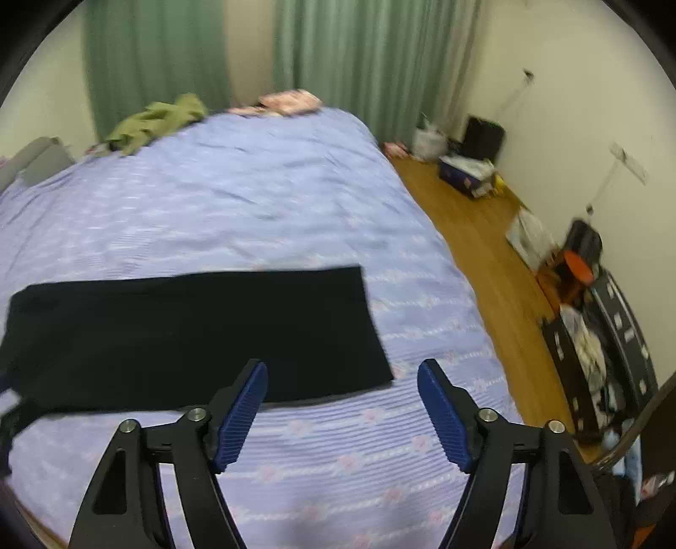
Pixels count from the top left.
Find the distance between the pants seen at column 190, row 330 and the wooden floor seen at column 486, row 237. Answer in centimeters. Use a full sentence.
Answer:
The estimated distance from the wooden floor seen at column 486, row 237 to the pants seen at column 190, row 330 is 156.3cm.
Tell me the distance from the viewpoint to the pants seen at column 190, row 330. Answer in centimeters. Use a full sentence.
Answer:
The depth of the pants seen at column 190, row 330 is 30.8cm.
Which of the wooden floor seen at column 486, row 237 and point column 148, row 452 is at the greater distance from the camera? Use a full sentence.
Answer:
Comparing how far the wooden floor seen at column 486, row 237 and point column 148, row 452 are from the camera, the farther is the wooden floor seen at column 486, row 237.
